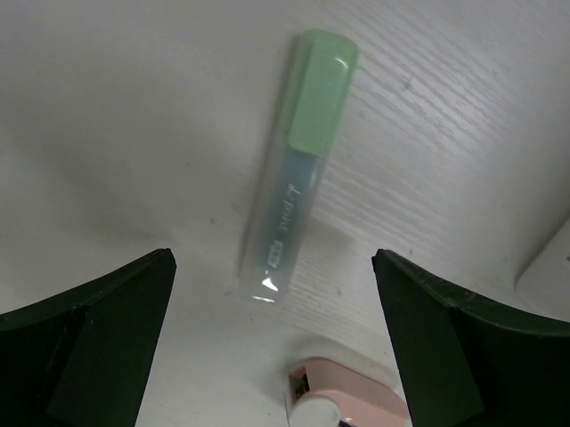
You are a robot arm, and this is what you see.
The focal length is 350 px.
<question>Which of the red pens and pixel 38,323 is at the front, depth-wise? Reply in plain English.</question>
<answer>The camera can't see the red pens from here.</answer>
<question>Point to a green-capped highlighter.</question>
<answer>301,169</answer>
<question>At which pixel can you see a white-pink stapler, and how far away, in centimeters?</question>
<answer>346,405, 17.1 centimetres</answer>
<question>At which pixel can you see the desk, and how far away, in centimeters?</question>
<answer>134,116, 14.3 centimetres</answer>
